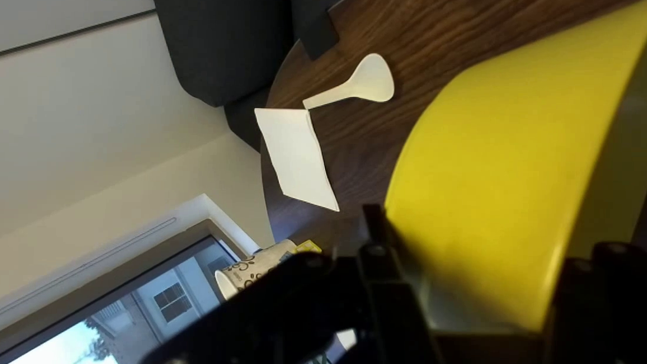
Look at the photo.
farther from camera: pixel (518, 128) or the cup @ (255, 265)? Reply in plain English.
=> For pixel (518, 128) versus the cup @ (255, 265), the deeper object is the cup @ (255, 265).
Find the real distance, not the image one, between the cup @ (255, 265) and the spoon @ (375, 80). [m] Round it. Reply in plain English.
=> As the crow flies, the cup @ (255, 265) to the spoon @ (375, 80) is 0.35 m.
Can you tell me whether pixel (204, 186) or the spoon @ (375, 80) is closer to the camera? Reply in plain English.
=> When pixel (204, 186) and the spoon @ (375, 80) are compared by distance to the camera, the closer is the spoon @ (375, 80).
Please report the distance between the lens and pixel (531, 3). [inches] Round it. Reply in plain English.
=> From the viewpoint of this photo, pixel (531, 3) is 9 in away.
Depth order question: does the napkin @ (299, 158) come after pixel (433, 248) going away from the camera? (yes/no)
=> Yes.
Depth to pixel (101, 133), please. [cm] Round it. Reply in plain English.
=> The camera is separated from pixel (101, 133) by 161 cm.
